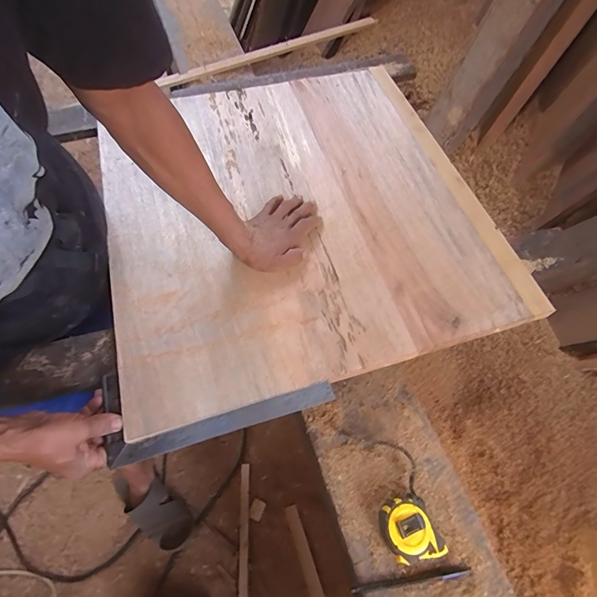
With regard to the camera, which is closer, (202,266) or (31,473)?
(202,266)

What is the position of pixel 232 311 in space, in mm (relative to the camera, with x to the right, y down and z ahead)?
(-100, 19, 554)

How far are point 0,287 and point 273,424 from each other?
864 millimetres

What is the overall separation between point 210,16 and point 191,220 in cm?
72.4

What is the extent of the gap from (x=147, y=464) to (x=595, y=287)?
1176 millimetres

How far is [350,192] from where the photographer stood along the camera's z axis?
2.206 feet

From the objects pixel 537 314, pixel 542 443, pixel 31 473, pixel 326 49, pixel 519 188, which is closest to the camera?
pixel 537 314

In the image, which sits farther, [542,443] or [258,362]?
[542,443]

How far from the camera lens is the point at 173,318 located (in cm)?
54.8

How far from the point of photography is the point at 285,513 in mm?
984

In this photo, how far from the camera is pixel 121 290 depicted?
1.862ft

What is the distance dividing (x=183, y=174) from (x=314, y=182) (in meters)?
0.289

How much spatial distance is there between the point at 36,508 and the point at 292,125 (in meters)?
1.198

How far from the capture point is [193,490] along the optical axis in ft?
3.360

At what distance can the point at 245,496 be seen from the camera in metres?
1.017

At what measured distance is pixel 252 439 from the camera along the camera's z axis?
1094 millimetres

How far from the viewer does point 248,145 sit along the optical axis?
722mm

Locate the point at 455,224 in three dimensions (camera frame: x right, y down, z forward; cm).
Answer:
(27.8, -13.2, 64.5)

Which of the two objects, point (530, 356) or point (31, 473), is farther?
point (31, 473)

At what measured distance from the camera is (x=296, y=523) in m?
0.974

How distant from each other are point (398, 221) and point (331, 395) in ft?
1.099

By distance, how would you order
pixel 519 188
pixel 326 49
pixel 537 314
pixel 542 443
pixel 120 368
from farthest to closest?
pixel 326 49, pixel 519 188, pixel 542 443, pixel 537 314, pixel 120 368

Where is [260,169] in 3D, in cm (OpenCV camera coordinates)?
(-7.4, -24.8, 69.7)
